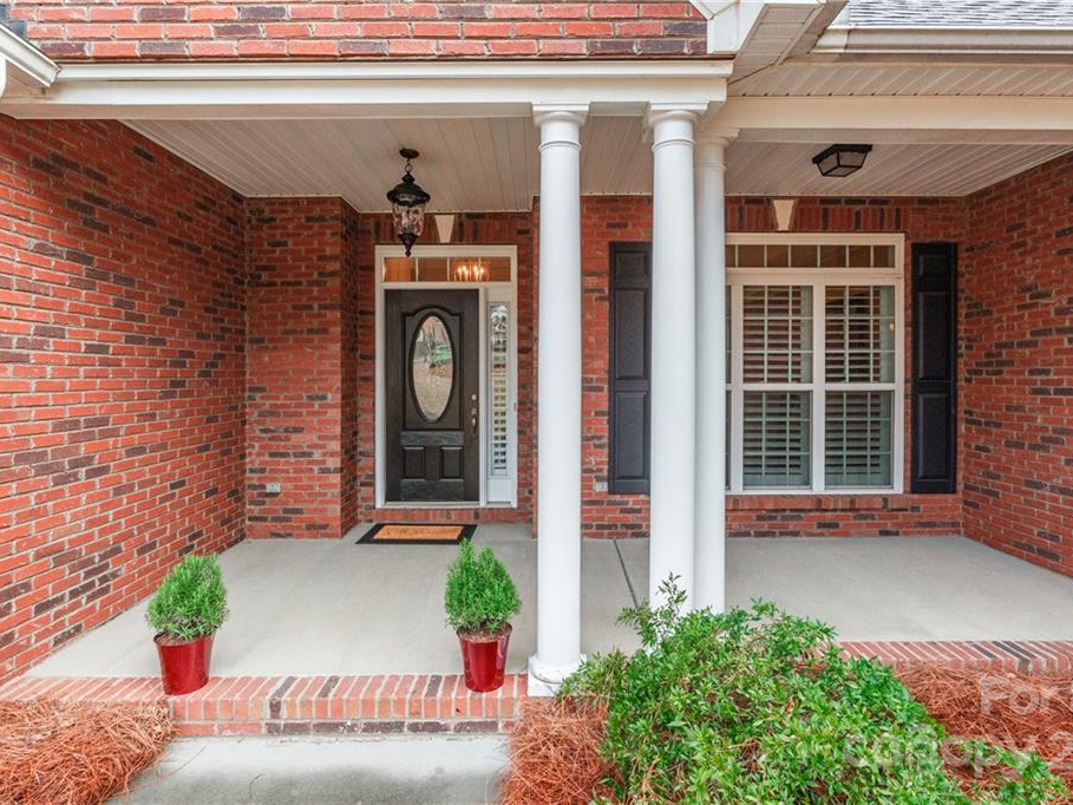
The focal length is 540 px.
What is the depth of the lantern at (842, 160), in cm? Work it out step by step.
Endpoints: (811, 160), (866, 160)
Real size ≈ 37.0 cm
Apparent size = 866 - 811 = 55 px
Depth = focal length * real size / apparent size = 540 * 37.0 / 55 = 363.3 cm
